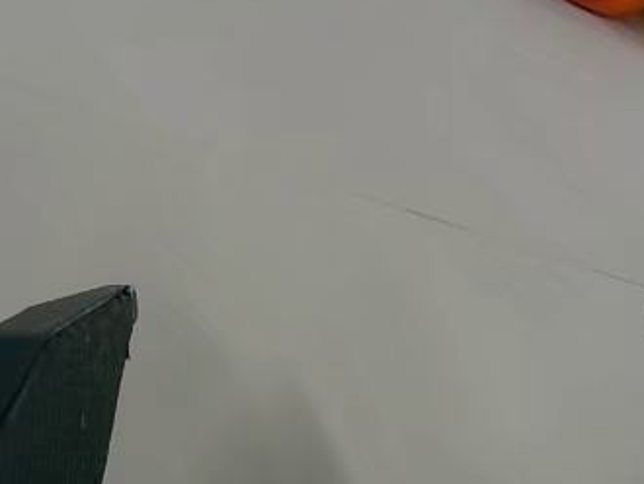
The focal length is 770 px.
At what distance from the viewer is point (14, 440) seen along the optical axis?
0.067 m

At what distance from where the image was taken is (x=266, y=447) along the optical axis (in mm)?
154

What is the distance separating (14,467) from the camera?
66mm

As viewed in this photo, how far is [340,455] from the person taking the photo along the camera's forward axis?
0.158 metres

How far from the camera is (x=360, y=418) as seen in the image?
0.167 metres
